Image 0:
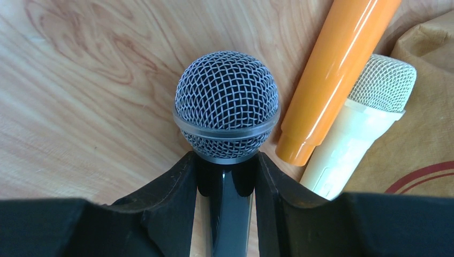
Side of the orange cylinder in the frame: right.
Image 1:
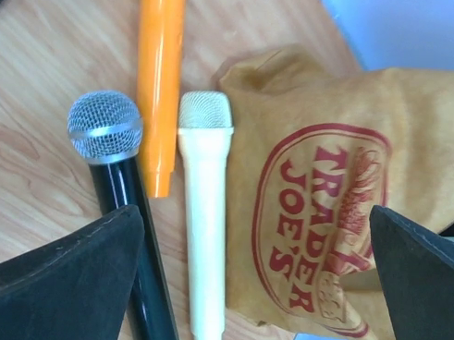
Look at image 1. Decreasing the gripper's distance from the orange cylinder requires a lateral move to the left.
